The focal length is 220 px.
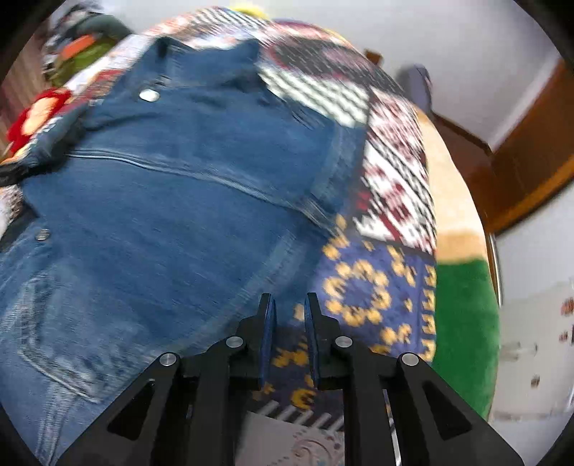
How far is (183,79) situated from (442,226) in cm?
31.6

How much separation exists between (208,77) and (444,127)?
5.959 ft

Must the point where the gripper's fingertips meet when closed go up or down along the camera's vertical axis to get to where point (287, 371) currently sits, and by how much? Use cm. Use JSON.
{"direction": "down", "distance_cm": 3.6}

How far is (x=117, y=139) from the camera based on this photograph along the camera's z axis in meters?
0.166

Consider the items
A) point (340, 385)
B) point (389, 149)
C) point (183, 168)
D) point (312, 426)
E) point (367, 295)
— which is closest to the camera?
point (340, 385)

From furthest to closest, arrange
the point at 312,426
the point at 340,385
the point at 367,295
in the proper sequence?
the point at 367,295 → the point at 312,426 → the point at 340,385

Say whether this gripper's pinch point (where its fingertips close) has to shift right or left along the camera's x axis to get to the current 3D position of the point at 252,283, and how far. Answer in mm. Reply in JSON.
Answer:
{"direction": "left", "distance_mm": 22}

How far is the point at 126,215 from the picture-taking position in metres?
0.132

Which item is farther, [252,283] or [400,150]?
[400,150]

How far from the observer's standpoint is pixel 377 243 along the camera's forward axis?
0.146 meters

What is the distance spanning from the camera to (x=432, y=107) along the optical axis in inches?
44.89

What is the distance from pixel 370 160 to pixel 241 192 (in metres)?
0.117

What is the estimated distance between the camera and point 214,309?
0.109 meters

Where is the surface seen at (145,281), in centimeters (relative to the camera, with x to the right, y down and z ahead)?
(-8.4, 2.3, 10.8)

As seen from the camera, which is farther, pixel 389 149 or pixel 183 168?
pixel 389 149

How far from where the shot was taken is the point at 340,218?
0.512 feet

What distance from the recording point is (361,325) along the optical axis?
0.398 ft

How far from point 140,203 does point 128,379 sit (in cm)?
12.2

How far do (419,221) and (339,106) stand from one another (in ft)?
0.510

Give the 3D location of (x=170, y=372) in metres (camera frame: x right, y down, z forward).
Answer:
(-0.039, 0.043, 0.056)

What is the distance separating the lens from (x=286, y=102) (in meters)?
0.197

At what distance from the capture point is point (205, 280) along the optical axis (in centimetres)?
11.4

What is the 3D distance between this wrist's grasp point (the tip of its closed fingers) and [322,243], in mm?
44

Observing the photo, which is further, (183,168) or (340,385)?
(183,168)

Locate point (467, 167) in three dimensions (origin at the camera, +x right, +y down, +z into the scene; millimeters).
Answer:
(1248, -516, 1102)

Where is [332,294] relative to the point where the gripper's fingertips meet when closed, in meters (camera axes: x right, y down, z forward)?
(0.025, -0.004, 0.002)

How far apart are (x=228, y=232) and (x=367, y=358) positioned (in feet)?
0.331
